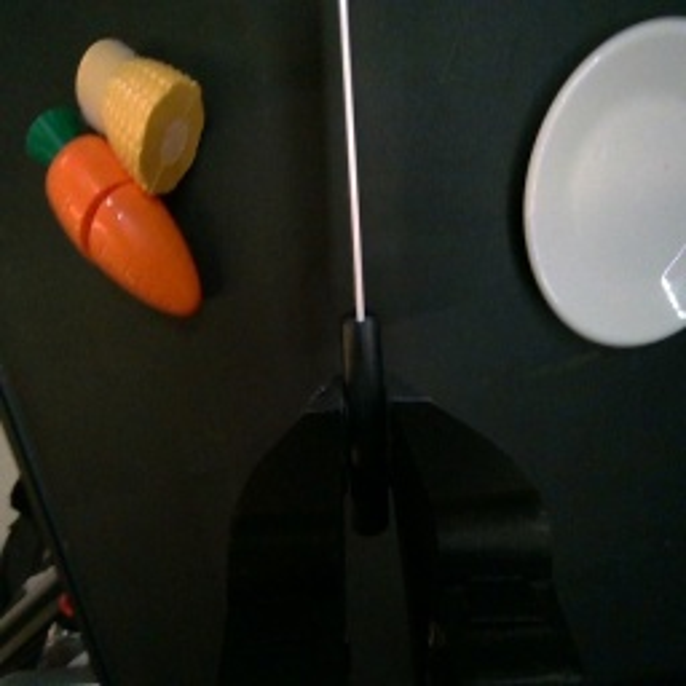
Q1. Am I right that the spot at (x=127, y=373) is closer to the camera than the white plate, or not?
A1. nope

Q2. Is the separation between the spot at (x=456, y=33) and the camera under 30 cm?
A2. yep

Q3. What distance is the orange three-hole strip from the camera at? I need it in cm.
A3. This photo doesn't show any orange three-hole strip.

